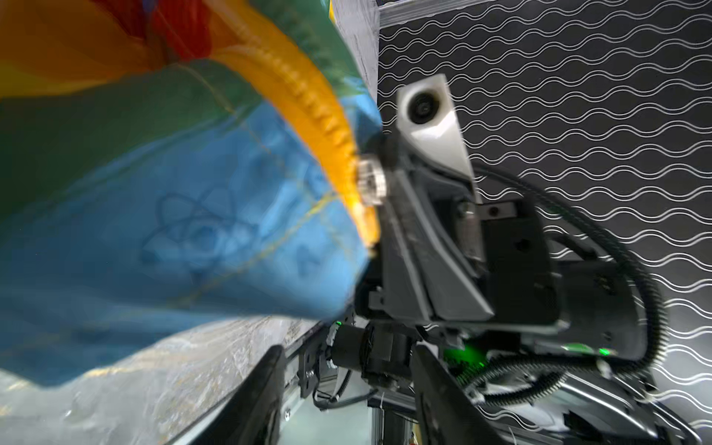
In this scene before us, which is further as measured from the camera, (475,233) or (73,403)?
(73,403)

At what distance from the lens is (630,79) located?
518 mm

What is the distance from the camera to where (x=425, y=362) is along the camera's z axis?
0.251ft

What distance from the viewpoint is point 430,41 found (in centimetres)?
69.4

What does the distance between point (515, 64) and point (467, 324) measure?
2.355 ft

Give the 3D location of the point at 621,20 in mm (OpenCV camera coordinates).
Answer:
(586, -380, 532)

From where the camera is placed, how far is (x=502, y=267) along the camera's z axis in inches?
4.44

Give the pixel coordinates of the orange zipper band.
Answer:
(308, 96)

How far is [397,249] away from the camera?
9.0cm

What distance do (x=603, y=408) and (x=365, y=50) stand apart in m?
0.68

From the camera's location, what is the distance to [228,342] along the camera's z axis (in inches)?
9.45

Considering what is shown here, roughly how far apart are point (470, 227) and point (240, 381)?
0.27 m

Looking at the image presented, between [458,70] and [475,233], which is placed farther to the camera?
[458,70]

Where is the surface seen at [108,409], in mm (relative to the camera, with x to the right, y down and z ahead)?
(-152, 118, 155)

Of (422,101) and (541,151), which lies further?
(541,151)

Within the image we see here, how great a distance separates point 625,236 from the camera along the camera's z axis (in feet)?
1.64

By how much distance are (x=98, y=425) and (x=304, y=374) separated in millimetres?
232

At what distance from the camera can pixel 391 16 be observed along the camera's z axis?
0.72m
